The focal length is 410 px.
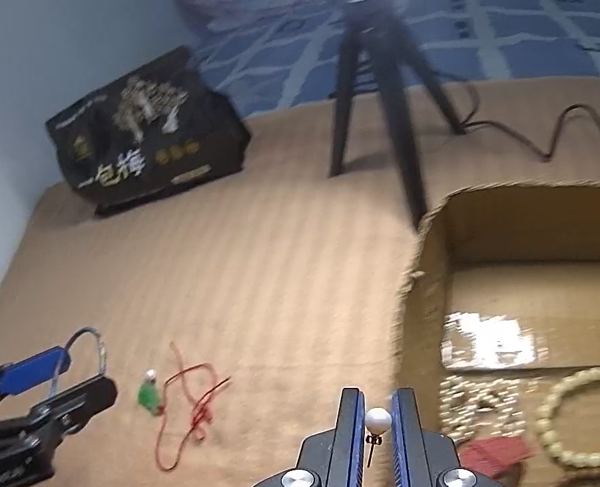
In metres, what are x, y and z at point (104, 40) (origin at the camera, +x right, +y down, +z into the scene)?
(-0.460, -0.462, 0.772)

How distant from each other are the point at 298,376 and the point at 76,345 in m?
0.262

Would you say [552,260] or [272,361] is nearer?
[552,260]

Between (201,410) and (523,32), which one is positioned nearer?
(201,410)

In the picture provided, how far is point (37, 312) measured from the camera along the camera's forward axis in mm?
446

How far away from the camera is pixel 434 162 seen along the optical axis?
0.345m

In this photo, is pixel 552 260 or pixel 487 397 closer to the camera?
pixel 487 397

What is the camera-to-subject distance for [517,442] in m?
0.136

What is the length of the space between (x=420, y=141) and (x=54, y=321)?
1.459ft

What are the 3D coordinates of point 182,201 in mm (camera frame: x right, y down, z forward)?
(-135, -49, 453)

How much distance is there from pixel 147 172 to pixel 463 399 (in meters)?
0.403

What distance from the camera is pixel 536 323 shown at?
20.6 centimetres

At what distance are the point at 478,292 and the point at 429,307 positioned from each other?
0.047 m

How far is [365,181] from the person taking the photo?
358 millimetres

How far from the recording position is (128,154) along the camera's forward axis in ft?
1.450

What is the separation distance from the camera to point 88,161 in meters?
0.454

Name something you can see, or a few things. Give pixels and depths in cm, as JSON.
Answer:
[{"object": "red strap", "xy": [496, 455], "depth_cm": 12.9}, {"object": "black bag", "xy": [146, 146], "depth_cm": 43.4}, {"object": "pearl earring", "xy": [377, 422], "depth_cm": 12.3}]

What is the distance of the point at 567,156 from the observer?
29.0cm
